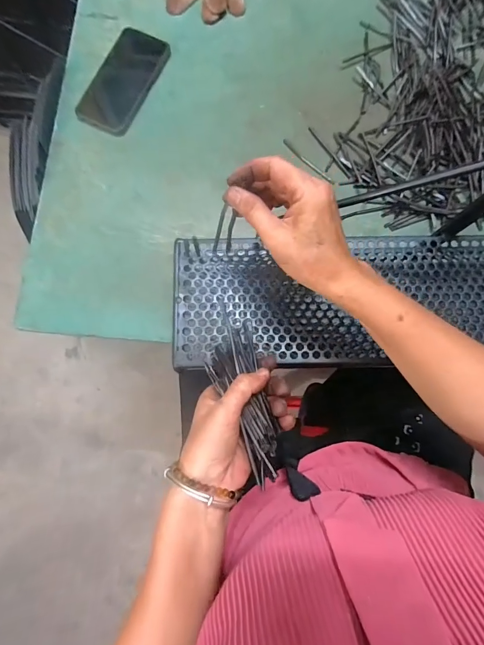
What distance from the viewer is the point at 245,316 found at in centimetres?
36.7

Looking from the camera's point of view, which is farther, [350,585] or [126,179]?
[126,179]

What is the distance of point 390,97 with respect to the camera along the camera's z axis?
0.522 m

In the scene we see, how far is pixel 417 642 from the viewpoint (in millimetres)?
174

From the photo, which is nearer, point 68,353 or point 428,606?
point 428,606

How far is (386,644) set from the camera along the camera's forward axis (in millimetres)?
179

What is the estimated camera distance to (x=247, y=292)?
14.76 inches

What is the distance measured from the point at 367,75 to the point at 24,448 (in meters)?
1.205

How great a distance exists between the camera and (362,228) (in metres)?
0.481

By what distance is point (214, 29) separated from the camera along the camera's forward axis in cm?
53.7

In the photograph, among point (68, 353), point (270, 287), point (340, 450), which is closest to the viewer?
point (270, 287)

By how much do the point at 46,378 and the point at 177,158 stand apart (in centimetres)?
83.2

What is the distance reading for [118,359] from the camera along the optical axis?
3.559ft

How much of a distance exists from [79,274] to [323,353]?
334 mm

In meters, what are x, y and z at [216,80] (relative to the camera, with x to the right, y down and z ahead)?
(-0.037, -0.362, 0.523)

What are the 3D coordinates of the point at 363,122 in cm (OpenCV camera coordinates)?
(17.9, -29.4, 51.3)

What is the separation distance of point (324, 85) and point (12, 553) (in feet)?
4.411

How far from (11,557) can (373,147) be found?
132.3 cm

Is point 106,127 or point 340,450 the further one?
point 106,127

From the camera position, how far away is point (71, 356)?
3.456 ft

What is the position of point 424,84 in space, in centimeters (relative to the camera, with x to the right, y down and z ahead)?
(27.2, -35.4, 51.9)

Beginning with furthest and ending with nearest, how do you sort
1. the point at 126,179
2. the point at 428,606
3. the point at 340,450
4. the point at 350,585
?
the point at 126,179, the point at 340,450, the point at 350,585, the point at 428,606

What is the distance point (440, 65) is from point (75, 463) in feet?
3.898
